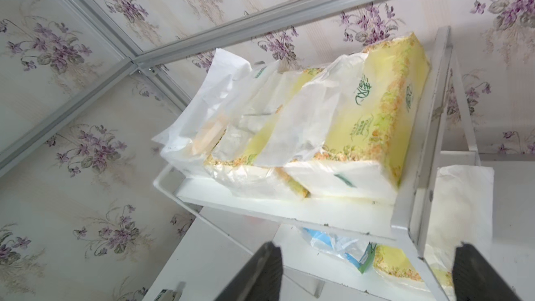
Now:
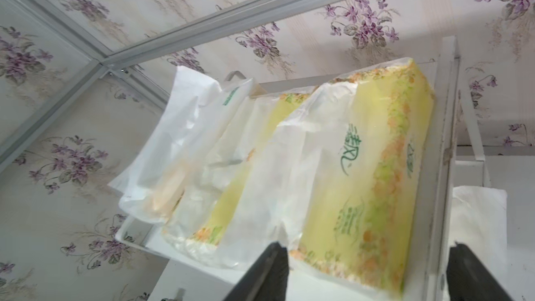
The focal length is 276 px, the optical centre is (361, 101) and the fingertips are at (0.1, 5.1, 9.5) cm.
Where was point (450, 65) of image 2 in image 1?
[443, 46]
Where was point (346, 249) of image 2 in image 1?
[359, 142]
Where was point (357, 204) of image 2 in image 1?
[368, 117]
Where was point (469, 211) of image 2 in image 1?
[460, 184]
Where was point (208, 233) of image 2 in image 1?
[245, 159]
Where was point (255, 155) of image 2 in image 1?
[283, 107]
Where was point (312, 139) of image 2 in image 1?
[332, 90]
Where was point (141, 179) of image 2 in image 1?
[182, 132]
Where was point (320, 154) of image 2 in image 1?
[338, 96]
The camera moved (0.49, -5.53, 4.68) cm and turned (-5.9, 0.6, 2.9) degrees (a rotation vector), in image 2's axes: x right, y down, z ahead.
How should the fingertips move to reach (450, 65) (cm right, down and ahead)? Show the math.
Match in image 1: (443, 46)
Lens distortion: small
Corrected for the turn = (443, 46) rotated by (5.9, -0.6, -2.9) degrees = (438, 12)
Parallax in y = 12 - 65 = -53 px
Pixels from centre = 12 - 101 = -89 px
Depth = (focal length · move down - pixels from centre · move ahead) / parallax = (276 · (-5.53) - (-89) · 4.68) / (-53) = (-1526.28 - (-416.52)) / (-53) = -1109.76 / (-53) = 20.9 cm
Right of the camera ≈ 6.7 cm
Down from the camera ≈ -2.5 cm
From the fingertips = (right, down, depth) - fingertips = (6.7, -2.5, 20.9) - (0.1, 5.1, 9.5) = (6.6, -7.6, 11.4) cm
Is that point where the fingertips would close? no
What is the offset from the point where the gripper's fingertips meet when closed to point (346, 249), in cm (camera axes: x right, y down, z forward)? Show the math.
Match in image 1: (359, 142)
Lens distortion: small
Corrected for the turn = (359, 142) rotated by (5.9, -0.6, -2.9) degrees = (357, 113)
Parallax in y = 113 - 249 = -136 px
Pixels from centre = 113 - 101 = 12 px
Depth = (focal length · move down - pixels from centre · move ahead) / parallax = (276 · (-5.53) - 12 · 4.68) / (-136) = (-1526.28 - 56.16) / (-136) = -1582.44 / (-136) = 11.6 cm
Right of the camera ≈ -0.7 cm
Down from the camera ≈ 5.8 cm
From the fingertips = (right, down, depth) - fingertips = (-0.7, 5.8, 11.6) - (0.1, 5.1, 9.5) = (-0.8, 0.7, 2.1) cm
Is that point where the fingertips would close? no
